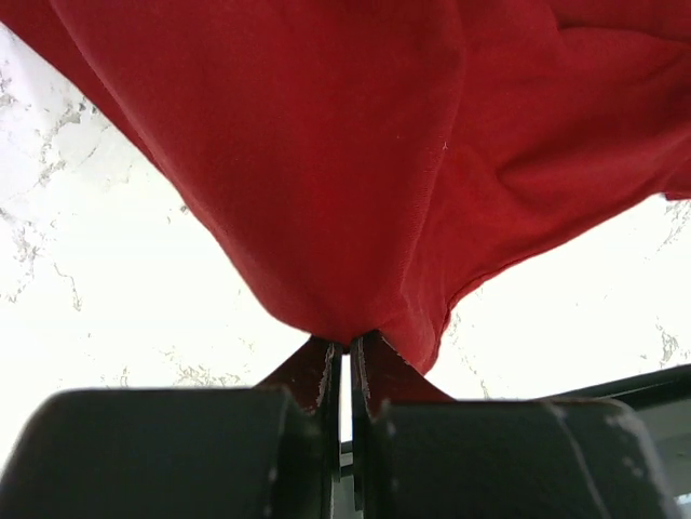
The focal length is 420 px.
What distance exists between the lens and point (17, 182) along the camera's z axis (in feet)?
0.670

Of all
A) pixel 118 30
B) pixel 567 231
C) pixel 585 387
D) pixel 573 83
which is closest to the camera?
pixel 118 30

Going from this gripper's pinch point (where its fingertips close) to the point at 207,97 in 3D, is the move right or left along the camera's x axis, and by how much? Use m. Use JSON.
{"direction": "left", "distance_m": 0.061}

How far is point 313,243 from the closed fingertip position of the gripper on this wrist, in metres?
0.059

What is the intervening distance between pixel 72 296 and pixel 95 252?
30mm

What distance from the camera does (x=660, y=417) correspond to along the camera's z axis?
34.7 cm

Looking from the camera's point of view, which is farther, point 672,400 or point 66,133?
point 672,400

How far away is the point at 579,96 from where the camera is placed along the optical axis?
0.737 feet

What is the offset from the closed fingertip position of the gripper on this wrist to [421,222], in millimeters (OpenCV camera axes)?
(38, -39, 71)

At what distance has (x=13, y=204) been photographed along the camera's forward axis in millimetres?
208

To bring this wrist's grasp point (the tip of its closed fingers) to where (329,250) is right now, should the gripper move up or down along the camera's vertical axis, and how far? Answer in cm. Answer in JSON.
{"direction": "up", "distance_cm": 2.4}

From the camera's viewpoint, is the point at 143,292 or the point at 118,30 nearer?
the point at 118,30

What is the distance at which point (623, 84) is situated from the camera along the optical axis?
226mm

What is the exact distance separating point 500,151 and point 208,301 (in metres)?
0.184

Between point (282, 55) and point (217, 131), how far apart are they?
0.044 metres

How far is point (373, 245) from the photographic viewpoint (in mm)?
203

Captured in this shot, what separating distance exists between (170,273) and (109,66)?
0.348ft

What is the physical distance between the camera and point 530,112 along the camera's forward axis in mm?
224

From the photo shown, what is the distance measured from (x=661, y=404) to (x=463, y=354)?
0.192 meters

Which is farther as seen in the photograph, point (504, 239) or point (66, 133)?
point (504, 239)

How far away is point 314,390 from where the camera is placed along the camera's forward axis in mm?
75

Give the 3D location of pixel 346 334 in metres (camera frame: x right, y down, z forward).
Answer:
(-0.001, 0.019, 0.110)

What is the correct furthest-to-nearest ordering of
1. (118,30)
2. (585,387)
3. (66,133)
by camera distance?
(585,387) > (66,133) > (118,30)

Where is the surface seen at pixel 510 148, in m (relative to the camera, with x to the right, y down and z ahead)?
(0.086, -0.061, 0.229)

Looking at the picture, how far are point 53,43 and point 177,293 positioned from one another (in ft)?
0.429

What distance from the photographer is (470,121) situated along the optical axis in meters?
0.220

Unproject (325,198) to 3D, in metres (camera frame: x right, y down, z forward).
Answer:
(-0.012, -0.030, 0.203)
